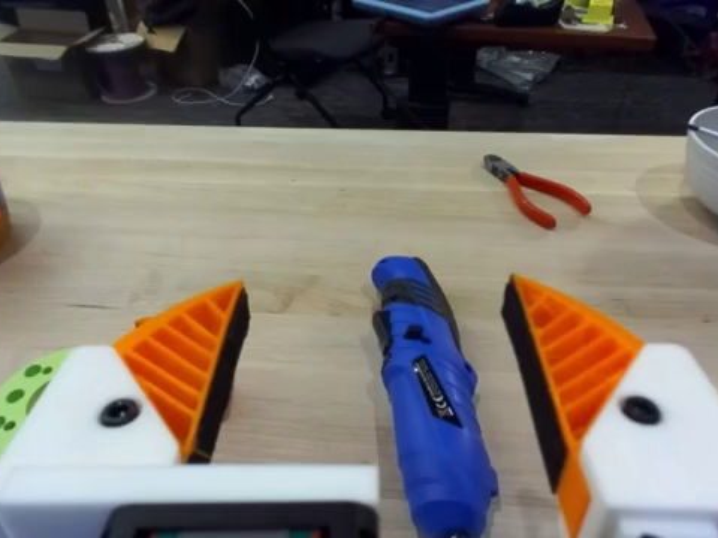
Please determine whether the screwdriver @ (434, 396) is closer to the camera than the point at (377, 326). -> Yes.
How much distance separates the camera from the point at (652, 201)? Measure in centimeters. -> 52.2 cm.
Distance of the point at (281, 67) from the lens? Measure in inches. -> 118.6 in.
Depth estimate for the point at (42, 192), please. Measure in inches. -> 21.7 in.
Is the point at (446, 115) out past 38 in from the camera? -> Yes.
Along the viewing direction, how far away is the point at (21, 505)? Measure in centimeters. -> 9.8 cm.
